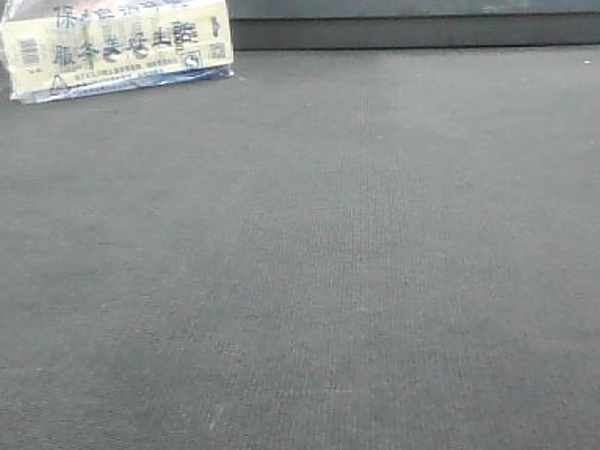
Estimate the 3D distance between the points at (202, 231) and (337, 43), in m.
0.628
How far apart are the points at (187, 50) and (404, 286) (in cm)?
55.7
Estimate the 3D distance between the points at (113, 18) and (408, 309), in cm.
59.3
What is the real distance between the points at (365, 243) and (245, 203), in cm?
10.8
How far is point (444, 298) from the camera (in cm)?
40.0
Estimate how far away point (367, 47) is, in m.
1.036
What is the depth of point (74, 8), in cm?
78.4
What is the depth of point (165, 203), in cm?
53.2
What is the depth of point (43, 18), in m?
0.782
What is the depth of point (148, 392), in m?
0.326
